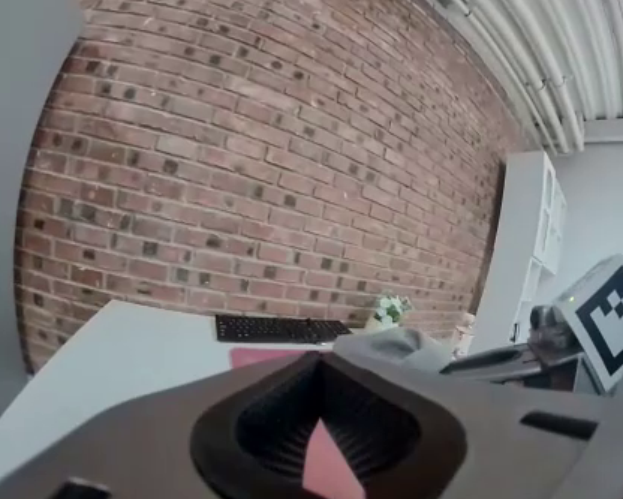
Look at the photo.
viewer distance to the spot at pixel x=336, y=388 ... 8.9 cm.
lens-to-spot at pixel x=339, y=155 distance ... 73.5 cm.
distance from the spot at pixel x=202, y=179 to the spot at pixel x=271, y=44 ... 49.4 cm.
